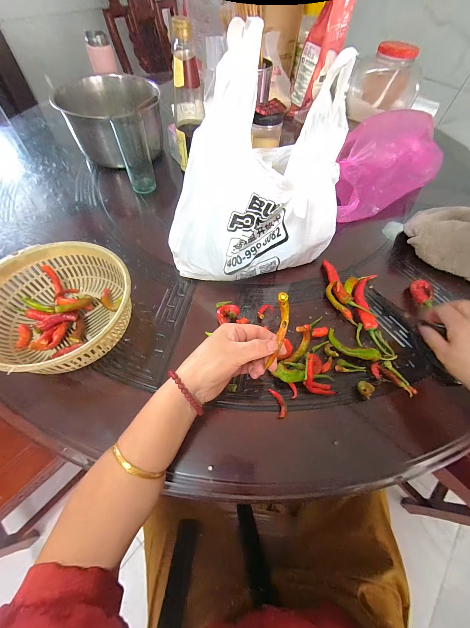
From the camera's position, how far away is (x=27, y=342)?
35.6cm

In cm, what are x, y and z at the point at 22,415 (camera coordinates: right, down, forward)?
(-26.7, 12.7, 31.4)

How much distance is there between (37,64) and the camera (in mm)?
1222

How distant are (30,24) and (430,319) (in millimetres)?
1934

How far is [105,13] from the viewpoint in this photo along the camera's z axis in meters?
1.171

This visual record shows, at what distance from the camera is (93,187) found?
1.899 feet

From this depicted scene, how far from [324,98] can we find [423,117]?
0.468m

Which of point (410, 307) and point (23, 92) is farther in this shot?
point (23, 92)

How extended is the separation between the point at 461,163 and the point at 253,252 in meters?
0.741

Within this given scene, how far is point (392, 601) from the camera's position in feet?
1.270

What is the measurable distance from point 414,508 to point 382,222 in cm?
100.5

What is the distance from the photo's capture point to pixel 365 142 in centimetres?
51.3

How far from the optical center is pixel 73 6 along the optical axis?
3.682 ft

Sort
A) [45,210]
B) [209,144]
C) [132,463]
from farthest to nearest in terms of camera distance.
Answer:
[45,210], [209,144], [132,463]

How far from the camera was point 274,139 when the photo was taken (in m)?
0.567

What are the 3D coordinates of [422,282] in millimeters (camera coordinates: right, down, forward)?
(331, -55, 442)

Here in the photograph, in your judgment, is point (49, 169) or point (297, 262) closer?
point (297, 262)

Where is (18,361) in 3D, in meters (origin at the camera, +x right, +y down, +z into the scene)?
(-0.291, 0.064, 0.337)

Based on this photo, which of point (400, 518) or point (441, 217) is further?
point (400, 518)

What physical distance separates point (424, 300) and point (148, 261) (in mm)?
487

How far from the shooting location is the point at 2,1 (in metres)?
1.053

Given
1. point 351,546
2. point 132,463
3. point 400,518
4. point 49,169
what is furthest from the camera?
point 400,518

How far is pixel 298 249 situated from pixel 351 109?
0.606m
